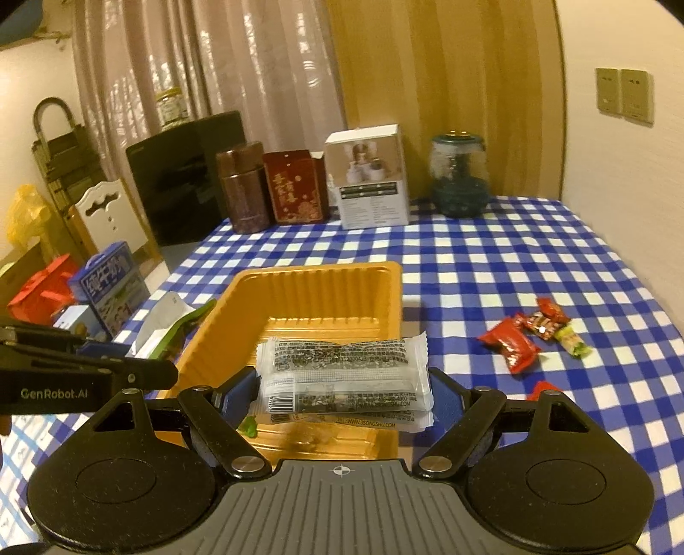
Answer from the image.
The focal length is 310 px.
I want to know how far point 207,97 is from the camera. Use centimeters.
About 133.5cm
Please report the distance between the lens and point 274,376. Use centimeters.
About 12.8cm
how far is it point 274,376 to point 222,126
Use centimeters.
About 97.9cm
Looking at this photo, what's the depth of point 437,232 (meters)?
About 0.562m
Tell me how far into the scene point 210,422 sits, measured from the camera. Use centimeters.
About 7.1cm
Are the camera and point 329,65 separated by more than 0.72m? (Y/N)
Y
